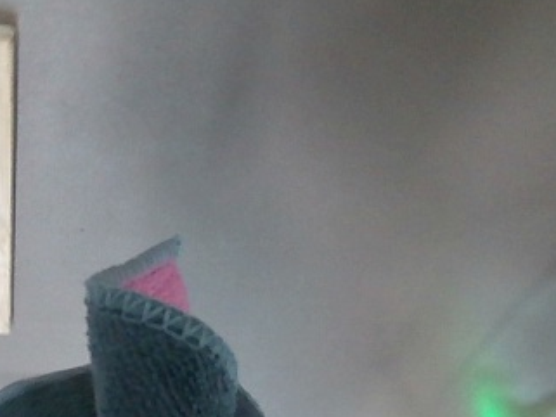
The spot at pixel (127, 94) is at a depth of 46.2 cm.
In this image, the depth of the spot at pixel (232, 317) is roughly 66.5 cm.
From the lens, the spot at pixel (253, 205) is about 55.2 cm away.
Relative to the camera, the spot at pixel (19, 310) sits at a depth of 62.3 cm.
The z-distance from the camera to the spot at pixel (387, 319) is 69.6 cm.
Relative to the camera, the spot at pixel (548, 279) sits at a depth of 67.2 cm.
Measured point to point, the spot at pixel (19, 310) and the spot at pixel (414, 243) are 37.6 cm apart.
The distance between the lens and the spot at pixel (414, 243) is 60.9 cm.
